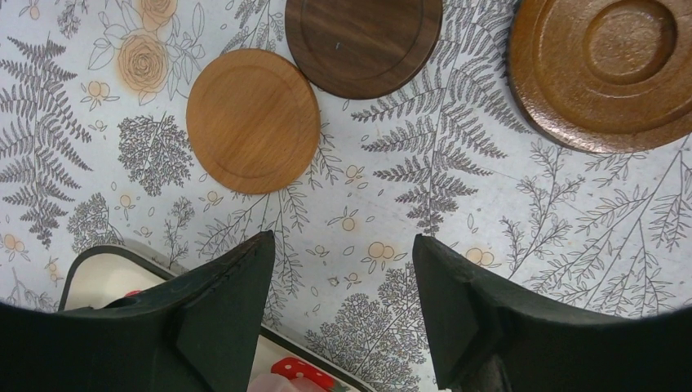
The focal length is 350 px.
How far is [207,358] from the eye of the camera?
7.9 centimetres

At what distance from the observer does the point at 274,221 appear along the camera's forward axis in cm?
23.7

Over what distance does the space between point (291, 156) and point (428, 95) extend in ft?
0.295

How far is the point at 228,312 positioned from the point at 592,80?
0.202 m

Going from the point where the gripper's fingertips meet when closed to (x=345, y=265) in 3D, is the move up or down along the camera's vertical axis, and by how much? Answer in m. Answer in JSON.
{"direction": "down", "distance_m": 0.025}

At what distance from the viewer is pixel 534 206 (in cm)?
20.3

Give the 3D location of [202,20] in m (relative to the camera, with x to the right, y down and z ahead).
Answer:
(-0.093, -0.115, 0.222)

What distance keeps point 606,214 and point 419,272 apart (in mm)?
131

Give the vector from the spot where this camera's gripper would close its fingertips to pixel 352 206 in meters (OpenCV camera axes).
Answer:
(0.005, -0.015, 0.075)

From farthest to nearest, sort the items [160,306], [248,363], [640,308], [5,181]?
[5,181] > [640,308] > [248,363] > [160,306]

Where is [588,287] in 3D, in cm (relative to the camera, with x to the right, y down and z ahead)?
(14.2, 5.1, 20.4)

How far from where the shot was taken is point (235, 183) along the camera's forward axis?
9.02 inches

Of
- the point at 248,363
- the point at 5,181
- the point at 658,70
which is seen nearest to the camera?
the point at 248,363

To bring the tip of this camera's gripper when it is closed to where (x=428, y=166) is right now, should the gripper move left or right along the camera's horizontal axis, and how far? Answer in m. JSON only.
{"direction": "right", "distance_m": 0.050}

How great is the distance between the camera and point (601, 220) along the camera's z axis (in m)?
0.197

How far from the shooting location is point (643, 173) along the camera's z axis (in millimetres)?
189

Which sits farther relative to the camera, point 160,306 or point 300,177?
point 300,177

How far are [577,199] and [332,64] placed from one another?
0.160 m

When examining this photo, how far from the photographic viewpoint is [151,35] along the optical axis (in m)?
0.231

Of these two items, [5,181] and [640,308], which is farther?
[5,181]

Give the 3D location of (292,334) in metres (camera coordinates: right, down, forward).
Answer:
(-0.039, 0.096, 0.249)

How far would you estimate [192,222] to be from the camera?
0.249m

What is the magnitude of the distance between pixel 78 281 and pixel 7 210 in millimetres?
91

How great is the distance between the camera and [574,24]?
176 mm

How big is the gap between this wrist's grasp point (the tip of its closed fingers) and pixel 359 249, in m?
0.081

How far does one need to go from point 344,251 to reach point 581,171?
0.479ft

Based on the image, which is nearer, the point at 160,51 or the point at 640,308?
the point at 640,308
